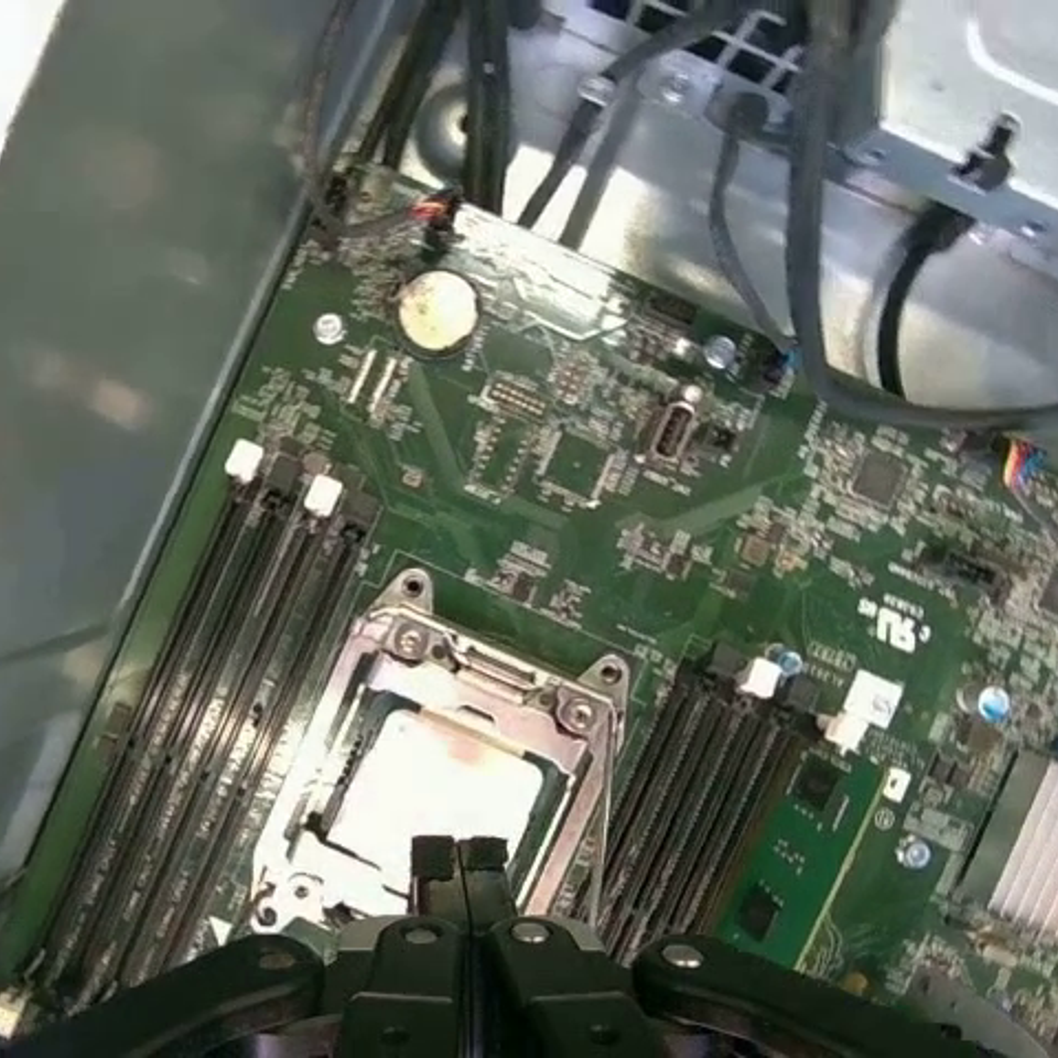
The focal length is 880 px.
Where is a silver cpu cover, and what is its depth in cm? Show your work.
Pixel: (444, 732)
Edge pixels: (306, 736), (578, 850)
Size in pixels = sqrt((578 - 306)**2 + (850 - 736)**2) = 295 px
Physical size ~ 7.6 cm
Depth = focal length * physical size / size in pixels = 880 * 7.6 / 295 = 22.7 cm
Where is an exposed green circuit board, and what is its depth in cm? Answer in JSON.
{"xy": [796, 530], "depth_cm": 22.6}
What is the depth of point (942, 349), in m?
0.24
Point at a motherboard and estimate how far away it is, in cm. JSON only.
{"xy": [532, 567], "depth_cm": 22.5}
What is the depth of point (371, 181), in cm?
22.3
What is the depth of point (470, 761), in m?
0.22
